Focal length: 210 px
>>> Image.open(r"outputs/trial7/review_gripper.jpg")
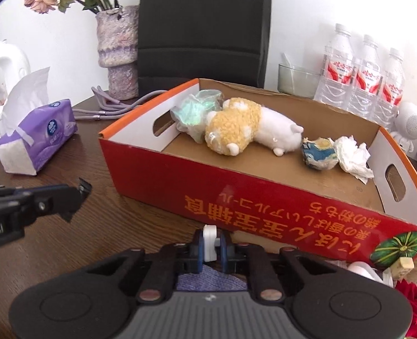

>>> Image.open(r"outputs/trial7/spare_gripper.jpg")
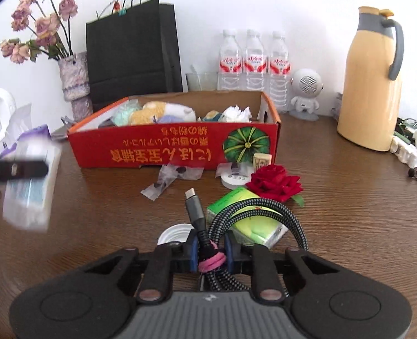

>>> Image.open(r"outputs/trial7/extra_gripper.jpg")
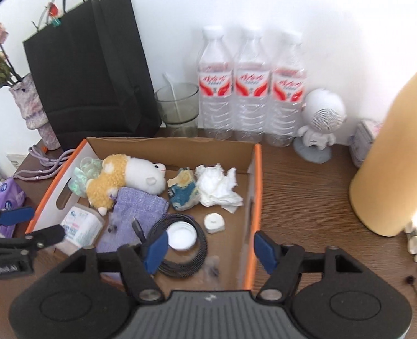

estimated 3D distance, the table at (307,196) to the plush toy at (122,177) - 30.5 centimeters.
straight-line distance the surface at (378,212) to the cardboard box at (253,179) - 20.8 centimeters.
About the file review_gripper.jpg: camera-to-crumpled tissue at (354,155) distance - 24.2 centimeters.
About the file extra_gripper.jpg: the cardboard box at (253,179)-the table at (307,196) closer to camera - The cardboard box.
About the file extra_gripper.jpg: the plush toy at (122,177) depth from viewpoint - 31.1 centimeters.
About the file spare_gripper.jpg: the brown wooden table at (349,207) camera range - 20.0 centimeters.
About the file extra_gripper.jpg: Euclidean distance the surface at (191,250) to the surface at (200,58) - 30.1 centimeters.
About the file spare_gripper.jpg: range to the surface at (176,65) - 51.2 centimeters.
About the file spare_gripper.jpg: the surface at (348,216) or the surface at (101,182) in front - The surface at (348,216).
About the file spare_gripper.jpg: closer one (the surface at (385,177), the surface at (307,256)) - The surface at (307,256).
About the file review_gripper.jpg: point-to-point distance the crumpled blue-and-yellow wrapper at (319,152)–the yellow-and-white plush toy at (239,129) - 11.6 centimeters.
